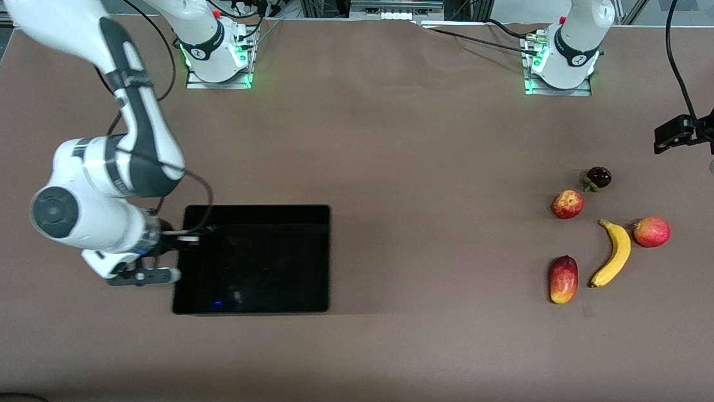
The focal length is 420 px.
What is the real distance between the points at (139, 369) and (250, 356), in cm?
26.0
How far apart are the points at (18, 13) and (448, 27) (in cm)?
108.2
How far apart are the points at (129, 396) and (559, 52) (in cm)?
141.9
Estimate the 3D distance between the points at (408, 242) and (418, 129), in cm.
34.7
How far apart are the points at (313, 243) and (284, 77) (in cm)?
57.5
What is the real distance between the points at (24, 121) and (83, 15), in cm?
91.4
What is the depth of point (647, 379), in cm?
99.5
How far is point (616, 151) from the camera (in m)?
1.189
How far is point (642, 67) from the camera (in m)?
1.284
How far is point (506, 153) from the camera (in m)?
1.190
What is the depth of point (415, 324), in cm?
103.3
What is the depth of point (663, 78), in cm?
127.2
